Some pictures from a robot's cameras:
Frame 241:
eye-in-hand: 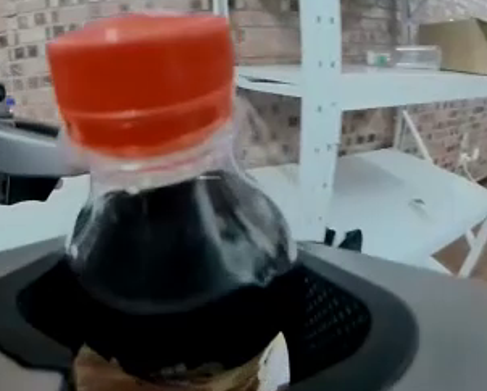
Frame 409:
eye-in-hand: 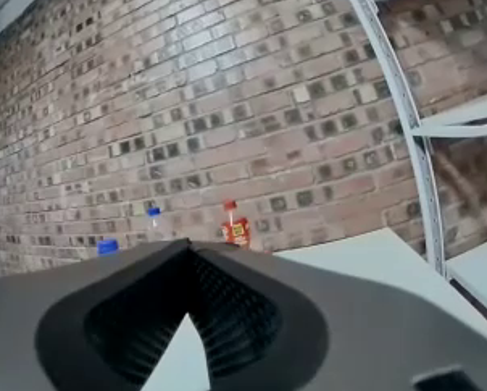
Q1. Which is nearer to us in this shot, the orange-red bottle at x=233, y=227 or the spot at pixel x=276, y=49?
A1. the orange-red bottle at x=233, y=227

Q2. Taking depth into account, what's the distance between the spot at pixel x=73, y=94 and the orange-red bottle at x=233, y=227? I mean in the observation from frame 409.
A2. approx. 96.2 centimeters

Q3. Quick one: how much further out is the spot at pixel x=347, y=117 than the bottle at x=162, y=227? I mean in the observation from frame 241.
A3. approx. 103.6 centimeters

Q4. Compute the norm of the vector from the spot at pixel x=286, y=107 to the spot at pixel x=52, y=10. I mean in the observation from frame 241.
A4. approx. 101.9 centimeters

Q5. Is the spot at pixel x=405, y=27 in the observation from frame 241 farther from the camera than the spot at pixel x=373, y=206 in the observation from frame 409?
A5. yes

